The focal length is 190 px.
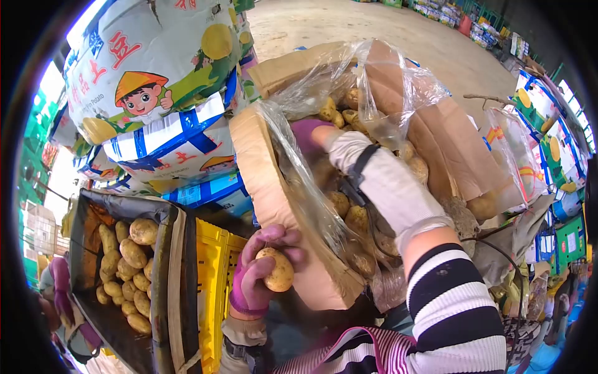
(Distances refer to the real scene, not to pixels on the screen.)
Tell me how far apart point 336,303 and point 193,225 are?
276 millimetres

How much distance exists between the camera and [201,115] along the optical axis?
315mm

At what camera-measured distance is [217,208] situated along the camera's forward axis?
64.1 cm

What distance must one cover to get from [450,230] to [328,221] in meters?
0.228

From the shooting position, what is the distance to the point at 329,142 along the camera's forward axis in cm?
33.8

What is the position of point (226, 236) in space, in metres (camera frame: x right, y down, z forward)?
(-0.202, 0.086, 0.441)

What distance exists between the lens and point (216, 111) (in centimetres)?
31.9

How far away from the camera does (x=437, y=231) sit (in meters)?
0.193

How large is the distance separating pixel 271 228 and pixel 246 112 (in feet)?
0.803

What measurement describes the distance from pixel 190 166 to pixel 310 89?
353 mm

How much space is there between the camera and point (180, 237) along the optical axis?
0.262 meters

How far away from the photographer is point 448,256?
15.8 centimetres

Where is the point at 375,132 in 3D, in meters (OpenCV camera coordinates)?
(0.179, -0.183, 0.463)

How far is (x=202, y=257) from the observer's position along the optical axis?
1.170ft

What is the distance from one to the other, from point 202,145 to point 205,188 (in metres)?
0.262

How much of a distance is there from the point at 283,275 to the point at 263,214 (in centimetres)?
10.6

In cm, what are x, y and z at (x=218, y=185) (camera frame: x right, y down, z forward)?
(-29.6, -5.3, 58.7)

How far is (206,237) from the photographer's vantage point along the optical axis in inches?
13.94
